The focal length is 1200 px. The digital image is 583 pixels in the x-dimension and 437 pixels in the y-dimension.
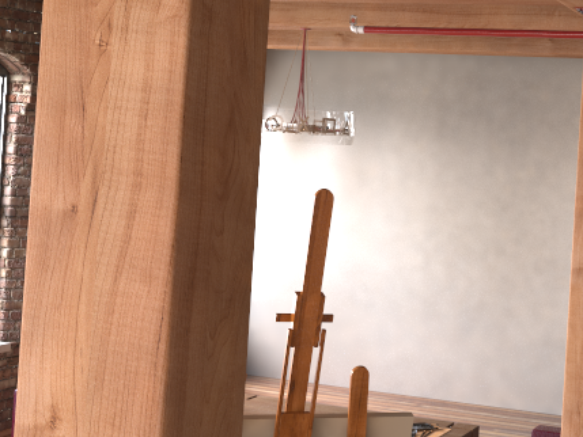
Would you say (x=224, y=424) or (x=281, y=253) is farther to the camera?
(x=281, y=253)

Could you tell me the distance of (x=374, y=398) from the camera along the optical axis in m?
11.3

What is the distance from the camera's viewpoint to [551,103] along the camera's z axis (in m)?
10.8

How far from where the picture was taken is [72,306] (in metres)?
2.11

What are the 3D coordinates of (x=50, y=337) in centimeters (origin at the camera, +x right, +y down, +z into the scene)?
(-41, 20, 213)

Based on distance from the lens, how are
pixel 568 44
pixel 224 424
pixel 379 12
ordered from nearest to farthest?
pixel 224 424, pixel 379 12, pixel 568 44

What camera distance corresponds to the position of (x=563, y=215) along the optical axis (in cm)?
1082

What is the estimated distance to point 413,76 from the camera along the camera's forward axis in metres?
11.4

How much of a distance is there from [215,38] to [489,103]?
365 inches

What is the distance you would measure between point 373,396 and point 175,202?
31.4ft

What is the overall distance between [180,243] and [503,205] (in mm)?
9281

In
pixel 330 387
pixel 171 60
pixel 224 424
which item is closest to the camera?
pixel 171 60

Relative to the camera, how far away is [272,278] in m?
12.1

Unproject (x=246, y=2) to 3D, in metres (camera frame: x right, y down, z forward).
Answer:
(-0.08, -0.39, 2.17)

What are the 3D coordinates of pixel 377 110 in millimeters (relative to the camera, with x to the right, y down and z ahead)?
(826, -1044, 11596)

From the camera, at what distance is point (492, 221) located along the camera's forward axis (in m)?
11.1

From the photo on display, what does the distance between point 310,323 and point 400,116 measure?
8663mm

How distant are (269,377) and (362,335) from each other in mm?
1076

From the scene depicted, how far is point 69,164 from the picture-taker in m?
2.11

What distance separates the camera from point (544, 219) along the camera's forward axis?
1090 cm

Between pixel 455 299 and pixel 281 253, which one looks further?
pixel 281 253

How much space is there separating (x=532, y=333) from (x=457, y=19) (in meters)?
4.05

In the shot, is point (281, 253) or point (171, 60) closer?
point (171, 60)
